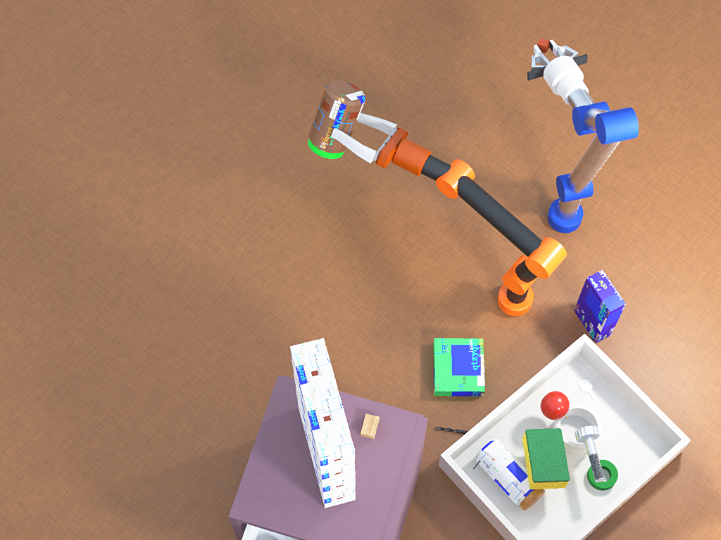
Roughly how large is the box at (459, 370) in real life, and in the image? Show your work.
Physical size ≈ 12.3 cm
Opposite edges: (459, 338), (459, 395)
Size in pixels = 395 - 338 = 57 px
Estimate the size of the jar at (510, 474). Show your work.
Physical size ≈ 14.6 cm
Opposite edges: (484, 446), (535, 502)
Size in pixels = sqrt((535 - 484)^2 + (502 - 446)^2) = 76 px
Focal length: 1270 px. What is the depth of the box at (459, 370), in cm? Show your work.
Distance from the camera = focal length * physical size / size in pixels = 1270 * 12.3 / 57 = 274.1 cm
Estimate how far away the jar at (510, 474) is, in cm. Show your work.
Distance from the camera = focal length * physical size / size in pixels = 1270 * 14.6 / 76 = 244.0 cm
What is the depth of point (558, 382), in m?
2.651
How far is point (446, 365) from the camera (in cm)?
263.6
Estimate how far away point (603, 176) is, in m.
2.861
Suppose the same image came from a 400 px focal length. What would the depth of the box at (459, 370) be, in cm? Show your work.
Distance from the camera = focal length * physical size / size in pixels = 400 * 12.3 / 57 = 86.3 cm
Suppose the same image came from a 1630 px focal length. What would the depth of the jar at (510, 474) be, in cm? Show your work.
Distance from the camera = focal length * physical size / size in pixels = 1630 * 14.6 / 76 = 313.1 cm
